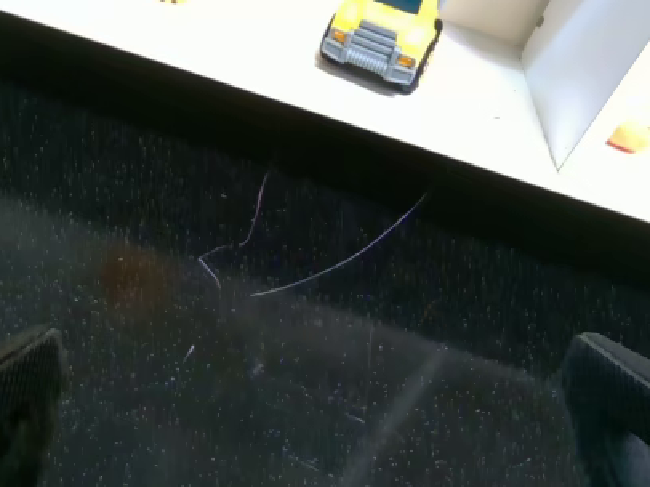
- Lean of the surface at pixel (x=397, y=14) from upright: 64°
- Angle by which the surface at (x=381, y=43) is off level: 65°
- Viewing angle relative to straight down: 48°
